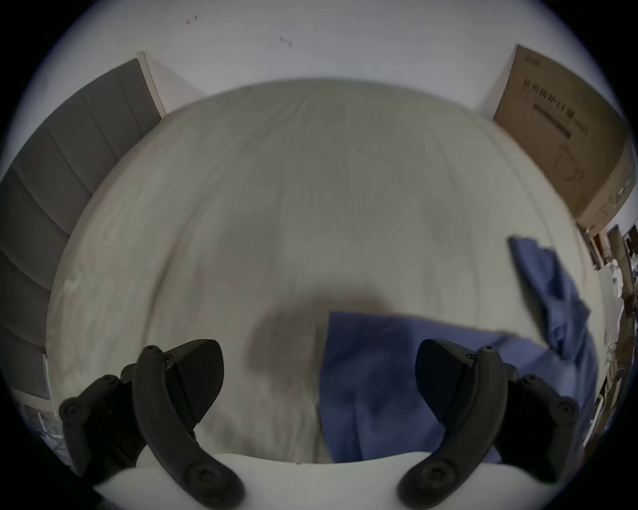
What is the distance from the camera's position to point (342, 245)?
5.03 inches

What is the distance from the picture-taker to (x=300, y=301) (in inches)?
4.33

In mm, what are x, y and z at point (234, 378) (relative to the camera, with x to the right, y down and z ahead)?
(-49, 72, 88)

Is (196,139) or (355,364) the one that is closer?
(355,364)

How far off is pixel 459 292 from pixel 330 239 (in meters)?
0.099

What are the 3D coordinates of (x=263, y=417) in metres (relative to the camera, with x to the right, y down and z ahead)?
(-0.031, 0.090, 0.077)

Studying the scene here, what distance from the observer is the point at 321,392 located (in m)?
0.085

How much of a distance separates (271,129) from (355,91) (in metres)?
0.272

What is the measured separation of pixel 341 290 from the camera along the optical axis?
0.369 ft

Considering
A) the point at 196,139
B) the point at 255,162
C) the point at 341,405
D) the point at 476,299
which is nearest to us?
the point at 341,405

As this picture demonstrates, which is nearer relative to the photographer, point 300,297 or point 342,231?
point 300,297

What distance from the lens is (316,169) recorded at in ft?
0.558

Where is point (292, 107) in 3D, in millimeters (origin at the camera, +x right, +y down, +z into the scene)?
(-48, -266, 268)

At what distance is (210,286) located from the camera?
0.382 ft

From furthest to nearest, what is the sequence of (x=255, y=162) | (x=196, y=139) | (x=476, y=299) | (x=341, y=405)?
(x=196, y=139)
(x=255, y=162)
(x=476, y=299)
(x=341, y=405)

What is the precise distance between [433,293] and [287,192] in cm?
13.7

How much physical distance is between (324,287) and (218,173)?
17.2 cm

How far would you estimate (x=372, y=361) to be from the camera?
0.304ft

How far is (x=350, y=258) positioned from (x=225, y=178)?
0.507 feet

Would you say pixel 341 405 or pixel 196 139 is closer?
pixel 341 405

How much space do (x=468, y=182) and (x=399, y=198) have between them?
10.9cm

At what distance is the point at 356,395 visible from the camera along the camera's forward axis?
0.083m

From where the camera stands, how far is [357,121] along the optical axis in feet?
0.749
